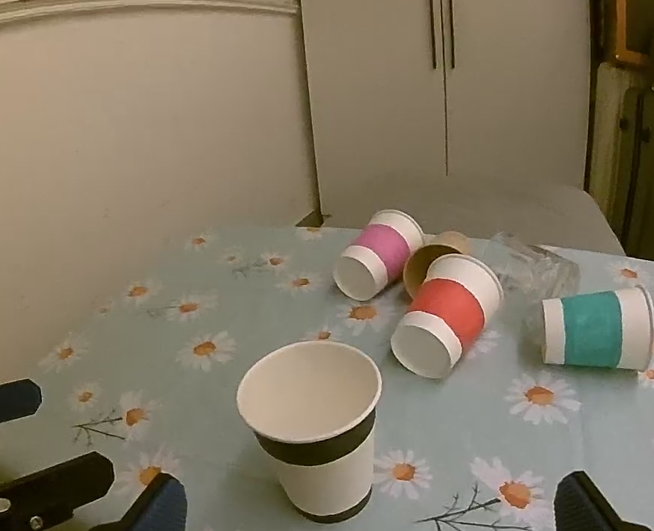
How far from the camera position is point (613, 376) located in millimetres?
323

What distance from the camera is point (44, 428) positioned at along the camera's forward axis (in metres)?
0.349

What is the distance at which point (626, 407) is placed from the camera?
11.40 inches

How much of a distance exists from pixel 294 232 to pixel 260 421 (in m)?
0.486

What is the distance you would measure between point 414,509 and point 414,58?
1538 mm

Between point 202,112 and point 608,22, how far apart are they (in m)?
1.206

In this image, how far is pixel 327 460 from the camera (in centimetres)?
20.6

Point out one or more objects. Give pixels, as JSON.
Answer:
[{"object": "dark band", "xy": [319, 450]}, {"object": "clear glass", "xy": [530, 272]}]

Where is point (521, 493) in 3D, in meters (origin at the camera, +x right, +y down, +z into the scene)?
(0.120, 0.138, 0.240)

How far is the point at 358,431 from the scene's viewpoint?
0.205m

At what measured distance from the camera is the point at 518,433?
28.7cm

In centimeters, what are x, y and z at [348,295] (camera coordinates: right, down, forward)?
(2.2, 3.1, 48.4)

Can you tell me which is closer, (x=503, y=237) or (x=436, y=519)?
(x=436, y=519)

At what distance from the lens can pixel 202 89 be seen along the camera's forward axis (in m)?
1.162

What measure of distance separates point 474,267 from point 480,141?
1.294 meters

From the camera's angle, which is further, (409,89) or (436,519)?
(409,89)

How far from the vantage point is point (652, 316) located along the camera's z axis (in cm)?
28.8
